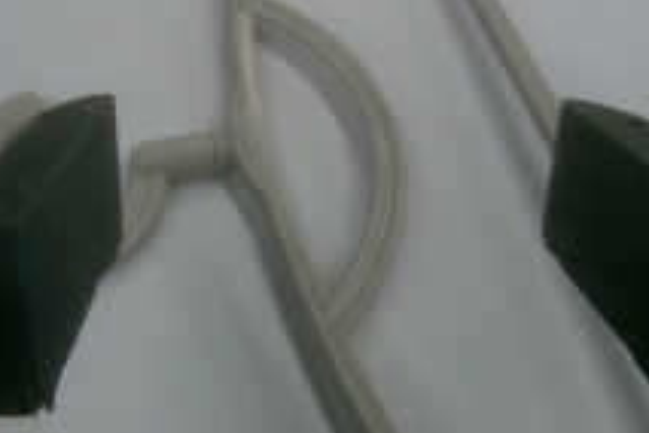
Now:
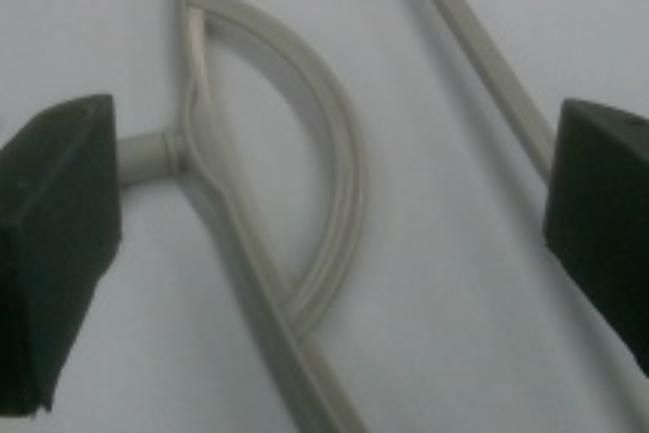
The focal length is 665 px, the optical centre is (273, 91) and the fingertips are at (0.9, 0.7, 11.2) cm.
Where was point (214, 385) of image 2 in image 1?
[252, 383]
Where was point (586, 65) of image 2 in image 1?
[615, 76]
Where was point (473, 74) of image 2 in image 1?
[509, 85]
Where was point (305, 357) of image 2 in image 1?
[341, 360]
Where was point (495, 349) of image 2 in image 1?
[519, 356]
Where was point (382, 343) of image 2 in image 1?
[413, 348]
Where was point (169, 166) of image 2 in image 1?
[216, 166]
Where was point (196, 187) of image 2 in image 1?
[241, 188]
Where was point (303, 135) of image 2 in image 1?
[344, 142]
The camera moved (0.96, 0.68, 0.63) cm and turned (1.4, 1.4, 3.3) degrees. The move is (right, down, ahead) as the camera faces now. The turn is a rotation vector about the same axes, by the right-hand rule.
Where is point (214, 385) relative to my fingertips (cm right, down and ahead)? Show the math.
Same point in image 1: (252, 383)
Lens distortion: small
With the camera's turn undone = (252, 383) rotated by (-1.4, -1.4, -3.3) degrees = (253, 404)
Shift in x = 253 - 214 = 39 px
Pixels from centre = 253 - 273 = -20 px
Depth = (focal length · move right - pixels from centre · move ahead) / shift = (665 · 0.96 - (-20) · 0.63) / 39 = (638.4 - (-12.6)) / 39 = 651 / 39 = 16.7 cm
Right of the camera = (x - centre x) · depth / focal length = (214 - 273) · 16.7 / 665 = -1.5 cm
Down from the camera = (y - centre y) · depth / focal length = (385 - 91) · 16.7 / 665 = 7.4 cm
Offset = (right, down, depth) - fingertips = (-1.5, 7.4, 16.7) - (0.9, 0.7, 11.2) = (-2.4, 6.7, 5.5) cm
Between the fingers? no
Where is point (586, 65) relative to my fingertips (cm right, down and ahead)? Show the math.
Same point in image 1: (615, 76)
Lens distortion: small
With the camera's turn undone = (615, 76) rotated by (-1.4, -1.4, -3.3) degrees = (594, 73)
Shift in x = 594 - 586 = 8 px, too small to triangulate
Depth by eye ≈ 24.0 cm
Right of the camera = (x - centre x) · depth / focal length = (586 - 273) · 24.0 / 665 = 11.3 cm
Down from the camera = (y - centre y) · depth / focal length = (65 - 91) · 24.0 / 665 = -0.9 cm
Offset = (right, down, depth) - fingertips = (11.3, -0.9, 24.0) - (0.9, 0.7, 11.2) = (10.4, -1.6, 12.8) cm
Between the fingers? no
